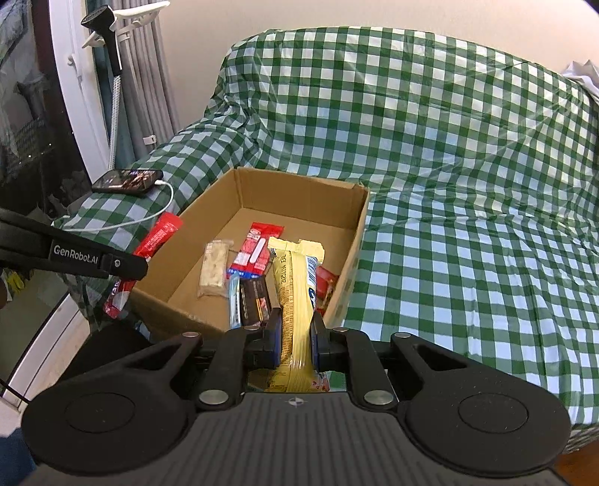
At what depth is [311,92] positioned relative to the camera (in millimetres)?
673

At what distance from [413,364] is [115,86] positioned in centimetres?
96.0

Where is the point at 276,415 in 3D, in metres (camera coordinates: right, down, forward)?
(-0.004, 0.035, 0.051)

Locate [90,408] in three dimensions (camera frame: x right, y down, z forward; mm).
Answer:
(-46, 35, 42)

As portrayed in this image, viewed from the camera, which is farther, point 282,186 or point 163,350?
point 282,186

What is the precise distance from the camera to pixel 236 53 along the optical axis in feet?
2.186

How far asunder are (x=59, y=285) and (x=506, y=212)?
5.464 feet

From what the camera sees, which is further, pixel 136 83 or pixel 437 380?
pixel 136 83

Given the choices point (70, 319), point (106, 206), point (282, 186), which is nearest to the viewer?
point (106, 206)

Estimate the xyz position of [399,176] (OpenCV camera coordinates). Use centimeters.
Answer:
(25.9, -18.6, 66.0)

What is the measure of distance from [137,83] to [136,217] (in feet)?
2.013

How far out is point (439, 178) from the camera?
0.644 metres

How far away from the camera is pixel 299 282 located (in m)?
0.141

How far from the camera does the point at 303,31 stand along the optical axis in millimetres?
602

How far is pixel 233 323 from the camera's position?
381 millimetres

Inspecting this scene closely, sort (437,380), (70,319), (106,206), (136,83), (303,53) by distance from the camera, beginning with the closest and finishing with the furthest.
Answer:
(437,380) < (106,206) < (303,53) < (136,83) < (70,319)

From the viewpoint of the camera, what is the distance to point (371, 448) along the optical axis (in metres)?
0.041

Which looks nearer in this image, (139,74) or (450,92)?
(450,92)

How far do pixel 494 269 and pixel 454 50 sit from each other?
560 mm

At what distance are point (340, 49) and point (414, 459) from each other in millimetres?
802

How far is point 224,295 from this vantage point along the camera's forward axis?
42.2cm

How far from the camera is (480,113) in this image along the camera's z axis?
554 mm

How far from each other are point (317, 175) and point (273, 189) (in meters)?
0.237
